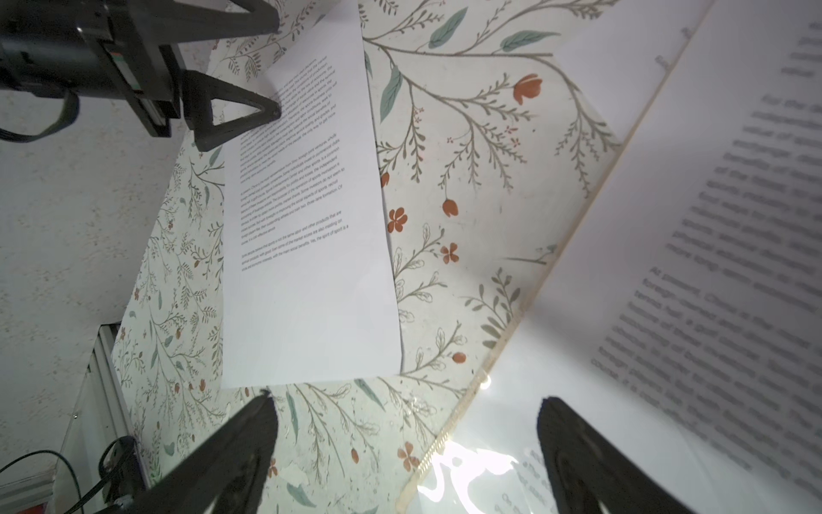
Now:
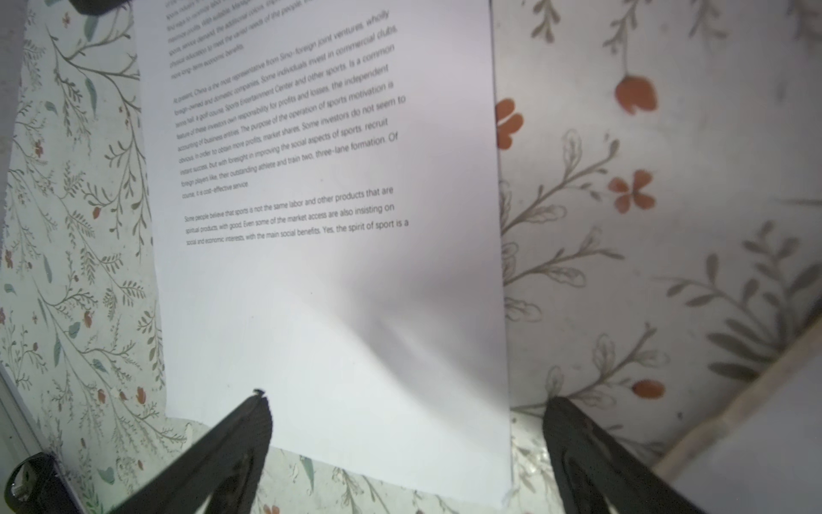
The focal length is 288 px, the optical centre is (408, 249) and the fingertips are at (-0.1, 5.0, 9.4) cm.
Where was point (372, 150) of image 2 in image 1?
[332, 196]
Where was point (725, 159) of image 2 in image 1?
[483, 239]
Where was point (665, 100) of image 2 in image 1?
[461, 211]
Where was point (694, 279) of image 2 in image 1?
[475, 297]
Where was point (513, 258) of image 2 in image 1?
[402, 288]
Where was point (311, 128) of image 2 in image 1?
[305, 191]
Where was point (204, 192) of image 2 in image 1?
[253, 238]
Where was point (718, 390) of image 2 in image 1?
[485, 356]
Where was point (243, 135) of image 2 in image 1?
[273, 203]
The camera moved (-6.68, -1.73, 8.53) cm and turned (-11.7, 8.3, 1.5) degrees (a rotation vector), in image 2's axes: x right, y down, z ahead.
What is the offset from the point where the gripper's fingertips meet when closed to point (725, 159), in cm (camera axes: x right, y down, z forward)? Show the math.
In image 1: (483, 239)
Lens distortion: small
Corrected for the turn = (483, 239) rotated by (11.7, -8.3, -1.5) degrees = (440, 178)
Shift in x = 440 − 725 = -285 px
Pixels from centre = 440 − 408 = 32 px
Depth = (focal length × move right − pixels from centre × move ahead) ÷ shift = (288 × (-6.68) − 32 × 8.53) ÷ (-285) = (-1923.84 − 272.96) ÷ (-285) = -2196.8 ÷ (-285) = 7.7 cm
Right of the camera = (x − centre x) × depth ÷ focal length = (725 − 408) × 7.7 ÷ 288 = 8.5 cm
Down from the camera = (y − centre y) × depth ÷ focal length = (159 − 249) × 7.7 ÷ 288 = -2.4 cm
Offset = (right, down, depth) − fingertips = (8.5, -2.4, 7.7) − (-0.1, 5.0, 9.4) = (8.6, -7.4, -1.7) cm
If I closed now, would that point be between the fingertips? no
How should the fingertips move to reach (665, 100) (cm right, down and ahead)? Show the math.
In image 1: (461, 211)
Lens distortion: small
Corrected for the turn = (461, 211) rotated by (11.7, -8.3, -1.5) degrees = (418, 149)
Shift in x = 418 − 665 = -247 px
Pixels from centre = 418 − 408 = 10 px
Depth = (focal length × move right − pixels from centre × move ahead) ÷ shift = (288 × (-6.68) − 10 × 8.53) ÷ (-247) = (-1923.84 − 85.3) ÷ (-247) = -2009.14 ÷ (-247) = 8.1 cm
Right of the camera ≈ 7.3 cm
Down from the camera ≈ -4.0 cm
Offset = (right, down, depth) − fingertips = (7.3, -4.0, 8.1) − (-0.1, 5.0, 9.4) = (7.4, -9.0, -1.3) cm
If I closed now, would that point be between the fingertips? no
